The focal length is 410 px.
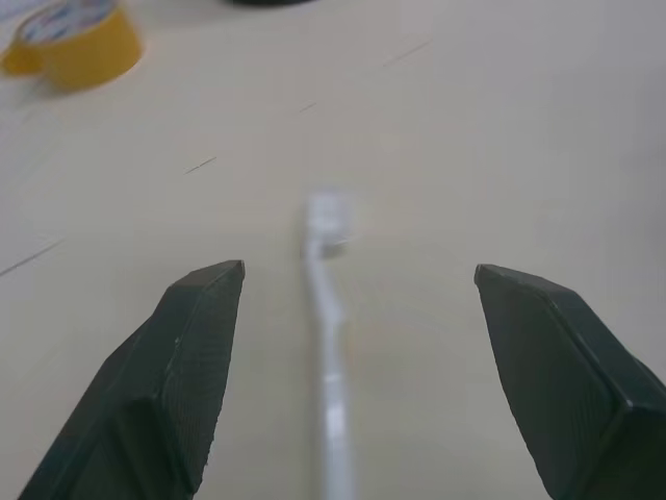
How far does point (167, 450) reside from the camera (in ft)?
0.200

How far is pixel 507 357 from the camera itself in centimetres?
8.5

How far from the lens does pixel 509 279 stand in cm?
8.5

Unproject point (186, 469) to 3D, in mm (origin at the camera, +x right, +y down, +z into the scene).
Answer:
(-23, 35, 64)

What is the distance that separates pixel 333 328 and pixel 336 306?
10 mm

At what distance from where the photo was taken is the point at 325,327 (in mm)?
164

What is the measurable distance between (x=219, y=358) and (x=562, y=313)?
63 mm

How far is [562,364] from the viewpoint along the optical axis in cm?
6.6

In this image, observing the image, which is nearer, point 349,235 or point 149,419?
point 149,419

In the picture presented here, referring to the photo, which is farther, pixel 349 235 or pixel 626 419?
pixel 349 235

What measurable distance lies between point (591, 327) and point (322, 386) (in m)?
0.100

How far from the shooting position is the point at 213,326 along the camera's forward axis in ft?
0.256

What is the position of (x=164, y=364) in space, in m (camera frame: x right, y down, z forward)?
(-0.025, 0.017, 0.061)

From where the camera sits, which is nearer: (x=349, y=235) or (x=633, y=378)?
(x=633, y=378)

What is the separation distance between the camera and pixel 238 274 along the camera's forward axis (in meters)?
0.098

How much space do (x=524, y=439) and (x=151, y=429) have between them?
0.066 metres

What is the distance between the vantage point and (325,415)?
0.459ft

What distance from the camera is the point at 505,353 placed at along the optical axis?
0.283 ft

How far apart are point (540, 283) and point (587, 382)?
2.2 centimetres

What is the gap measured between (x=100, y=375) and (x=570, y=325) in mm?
74

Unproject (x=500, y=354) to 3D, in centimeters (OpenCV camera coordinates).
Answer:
(3.6, 2.2, 8.9)
